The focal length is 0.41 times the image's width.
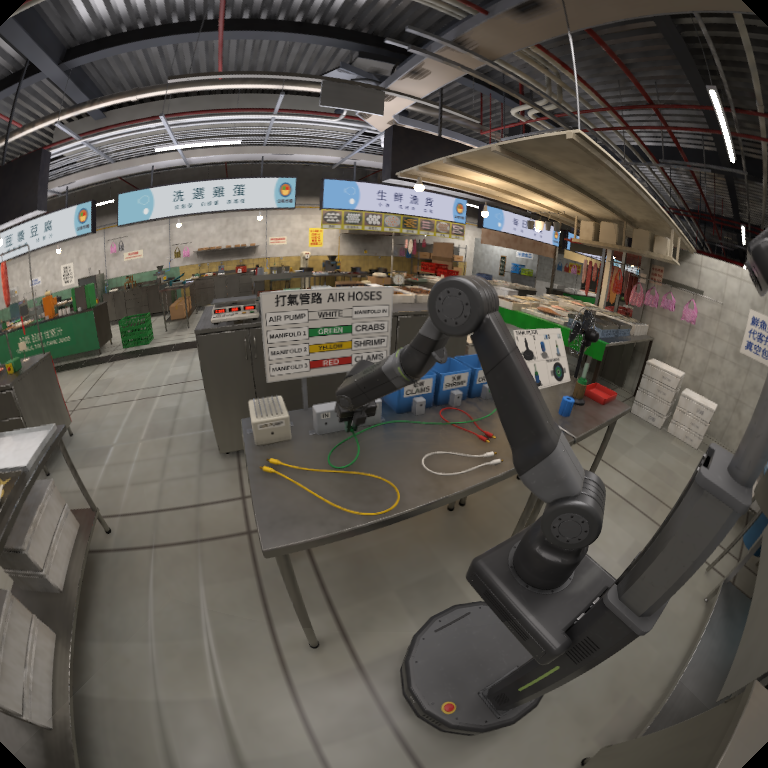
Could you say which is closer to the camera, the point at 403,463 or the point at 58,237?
the point at 403,463

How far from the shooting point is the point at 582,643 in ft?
1.187

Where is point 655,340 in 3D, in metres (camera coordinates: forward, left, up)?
(3.174, -3.710, 0.594)

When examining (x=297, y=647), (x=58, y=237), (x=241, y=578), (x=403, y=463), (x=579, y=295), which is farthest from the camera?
(x=579, y=295)

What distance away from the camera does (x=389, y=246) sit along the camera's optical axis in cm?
927.8

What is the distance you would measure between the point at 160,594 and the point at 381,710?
3.789 ft

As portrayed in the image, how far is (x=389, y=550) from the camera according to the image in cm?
152.2

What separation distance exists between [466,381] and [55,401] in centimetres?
333.5

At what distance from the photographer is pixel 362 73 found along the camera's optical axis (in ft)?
7.748

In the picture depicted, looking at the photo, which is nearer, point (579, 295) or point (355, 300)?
point (355, 300)

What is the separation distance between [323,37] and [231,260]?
6.595 meters

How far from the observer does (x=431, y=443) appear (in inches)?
39.48

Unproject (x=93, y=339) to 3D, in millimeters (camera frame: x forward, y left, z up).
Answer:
(3819, 5054, 774)

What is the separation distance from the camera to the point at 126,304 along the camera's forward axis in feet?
19.586

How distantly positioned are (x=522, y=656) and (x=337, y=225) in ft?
19.271

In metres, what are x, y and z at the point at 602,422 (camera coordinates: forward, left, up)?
(1.149, -0.956, -0.169)

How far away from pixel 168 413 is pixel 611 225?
4.963 m

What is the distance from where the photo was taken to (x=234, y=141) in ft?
9.938

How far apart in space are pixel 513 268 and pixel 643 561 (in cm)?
1001.6

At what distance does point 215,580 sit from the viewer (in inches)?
47.59

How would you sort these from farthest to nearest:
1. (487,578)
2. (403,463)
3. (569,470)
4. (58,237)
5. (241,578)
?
1. (58,237)
2. (241,578)
3. (403,463)
4. (487,578)
5. (569,470)

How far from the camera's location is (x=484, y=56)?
4.793 feet

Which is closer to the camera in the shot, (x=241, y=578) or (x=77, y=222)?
(x=241, y=578)
